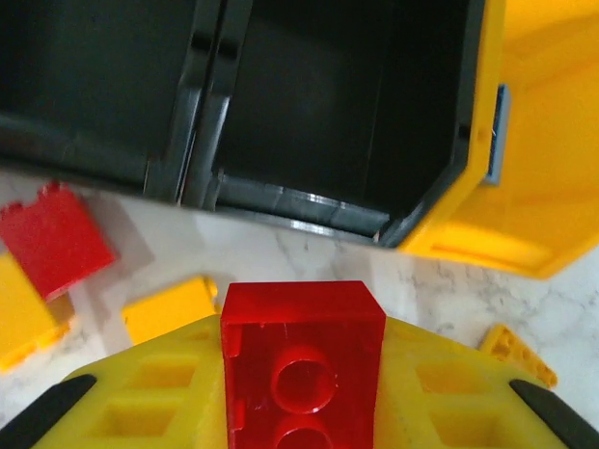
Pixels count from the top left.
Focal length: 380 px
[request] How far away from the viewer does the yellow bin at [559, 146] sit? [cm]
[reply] 24.9 centimeters
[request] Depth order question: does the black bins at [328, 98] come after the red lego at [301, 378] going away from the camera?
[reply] yes
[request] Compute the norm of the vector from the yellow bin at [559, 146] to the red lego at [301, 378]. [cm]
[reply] 25.7 centimeters
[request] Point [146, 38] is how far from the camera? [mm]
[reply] 201 millimeters
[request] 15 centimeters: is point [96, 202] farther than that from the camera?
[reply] yes
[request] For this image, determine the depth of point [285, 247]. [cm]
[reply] 22.5 centimeters
